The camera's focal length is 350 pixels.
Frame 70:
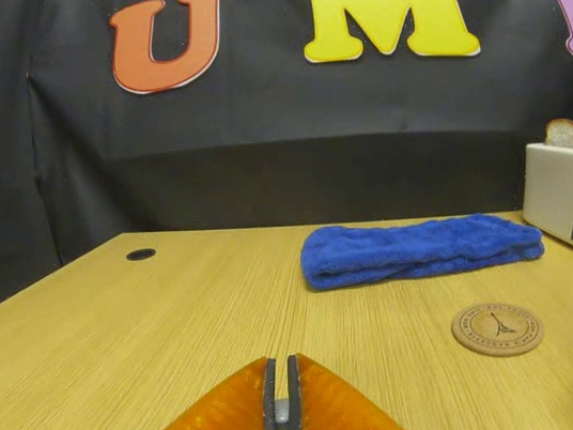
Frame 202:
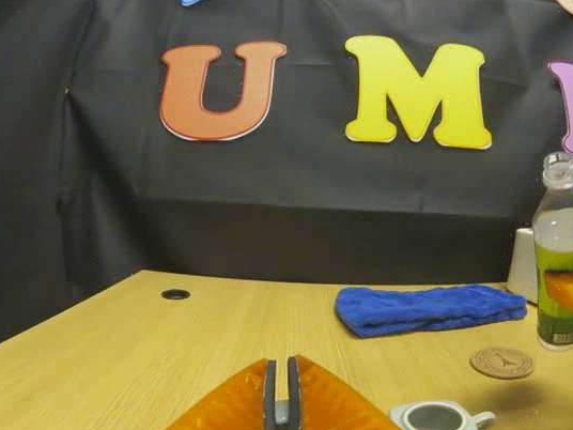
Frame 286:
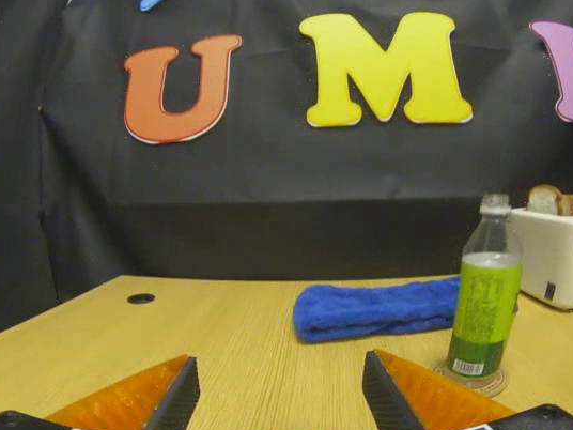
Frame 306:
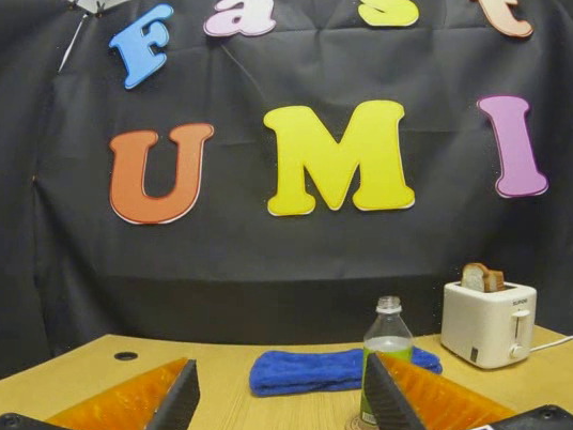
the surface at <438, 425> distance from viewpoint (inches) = 3.2
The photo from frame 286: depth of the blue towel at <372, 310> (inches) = 16.4
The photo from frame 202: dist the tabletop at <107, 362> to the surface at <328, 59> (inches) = 30.2
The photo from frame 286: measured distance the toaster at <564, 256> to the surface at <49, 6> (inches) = 54.6
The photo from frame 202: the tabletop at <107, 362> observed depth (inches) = 12.6
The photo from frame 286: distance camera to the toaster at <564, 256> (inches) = 14.4
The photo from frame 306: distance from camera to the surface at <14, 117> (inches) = 28.9
